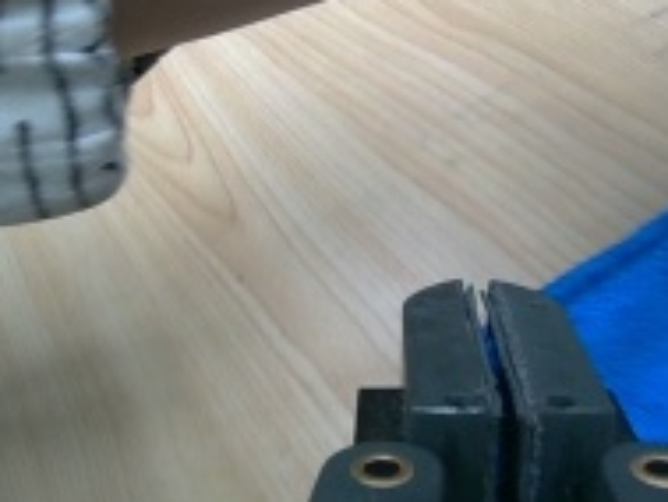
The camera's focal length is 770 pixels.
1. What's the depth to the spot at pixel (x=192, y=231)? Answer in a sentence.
The distance between the lens and the spot at pixel (x=192, y=231) is 26.2 centimeters.
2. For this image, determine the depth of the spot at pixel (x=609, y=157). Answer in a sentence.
The estimated depth of the spot at pixel (x=609, y=157) from the camera is 24.6 centimeters.
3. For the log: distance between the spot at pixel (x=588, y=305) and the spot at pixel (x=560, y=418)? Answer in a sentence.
Between the spot at pixel (x=588, y=305) and the spot at pixel (x=560, y=418), the distance is 13.4 centimeters.
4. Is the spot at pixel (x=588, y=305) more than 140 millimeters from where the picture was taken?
yes
